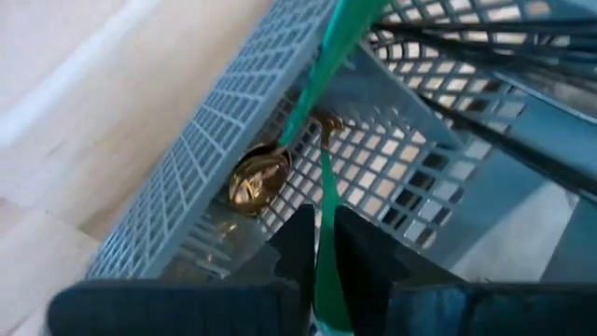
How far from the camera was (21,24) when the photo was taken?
0.163 metres

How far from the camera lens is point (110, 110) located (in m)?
0.191

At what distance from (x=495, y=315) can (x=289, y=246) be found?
4.5cm

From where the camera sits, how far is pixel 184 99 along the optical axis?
0.209 m

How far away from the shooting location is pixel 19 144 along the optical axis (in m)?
0.175

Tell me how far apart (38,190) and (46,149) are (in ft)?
0.087

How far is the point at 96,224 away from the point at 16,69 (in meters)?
0.102

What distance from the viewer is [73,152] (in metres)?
0.188

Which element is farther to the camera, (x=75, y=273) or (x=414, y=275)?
(x=75, y=273)

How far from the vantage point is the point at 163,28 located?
19.2cm

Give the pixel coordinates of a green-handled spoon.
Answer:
(258, 179)

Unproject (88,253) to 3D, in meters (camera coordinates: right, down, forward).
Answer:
(-0.144, 0.060, 0.207)

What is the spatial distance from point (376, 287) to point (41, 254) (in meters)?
0.226

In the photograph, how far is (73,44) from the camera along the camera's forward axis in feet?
0.572

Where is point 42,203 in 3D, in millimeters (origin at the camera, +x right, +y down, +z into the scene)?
(-159, 24, 188)

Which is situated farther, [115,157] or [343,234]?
[115,157]

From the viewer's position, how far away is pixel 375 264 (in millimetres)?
66
